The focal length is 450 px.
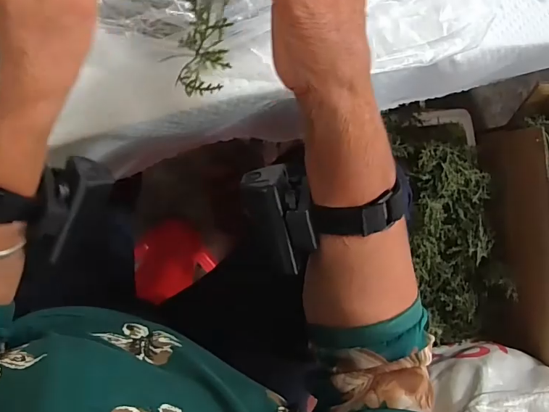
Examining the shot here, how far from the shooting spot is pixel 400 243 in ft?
0.985

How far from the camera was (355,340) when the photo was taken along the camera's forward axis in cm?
31.9

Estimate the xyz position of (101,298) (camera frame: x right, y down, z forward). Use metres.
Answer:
(-0.215, 0.117, 0.523)

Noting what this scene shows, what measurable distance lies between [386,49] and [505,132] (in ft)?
1.762

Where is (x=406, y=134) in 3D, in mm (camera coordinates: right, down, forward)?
(233, -121, 743)

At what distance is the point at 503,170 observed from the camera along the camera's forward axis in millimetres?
804

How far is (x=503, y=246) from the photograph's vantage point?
85.6cm

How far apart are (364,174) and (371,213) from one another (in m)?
0.029

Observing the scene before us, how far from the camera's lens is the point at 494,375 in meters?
0.622

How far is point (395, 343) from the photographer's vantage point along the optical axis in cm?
31.8

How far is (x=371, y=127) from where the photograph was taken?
0.782ft

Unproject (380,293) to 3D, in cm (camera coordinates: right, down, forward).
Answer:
(7.7, 6.0, 30.5)

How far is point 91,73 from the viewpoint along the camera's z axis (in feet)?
1.022

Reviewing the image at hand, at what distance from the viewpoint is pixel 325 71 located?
0.693 feet
